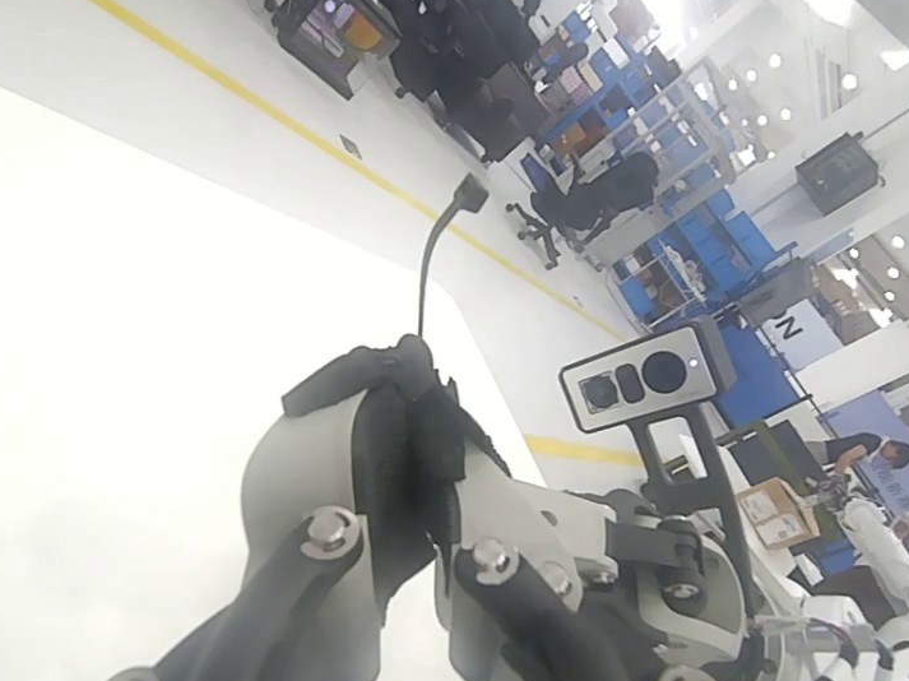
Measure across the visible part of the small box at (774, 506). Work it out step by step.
Physical size ~ 27.1 cm
Opposite edges: (763, 482), (792, 546)
Size in pixels = sqrt((792 - 763)**2 + (546 - 482)**2) = 70 px
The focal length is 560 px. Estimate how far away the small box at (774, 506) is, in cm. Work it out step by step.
Distance = focal length * physical size / size in pixels = 560 * 27.1 / 70 = 216.8 cm
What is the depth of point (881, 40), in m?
6.026
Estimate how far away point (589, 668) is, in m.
0.076
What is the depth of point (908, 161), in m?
5.855
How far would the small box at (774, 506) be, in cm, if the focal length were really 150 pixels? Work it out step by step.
Distance = focal length * physical size / size in pixels = 150 * 27.1 / 70 = 58.1 cm
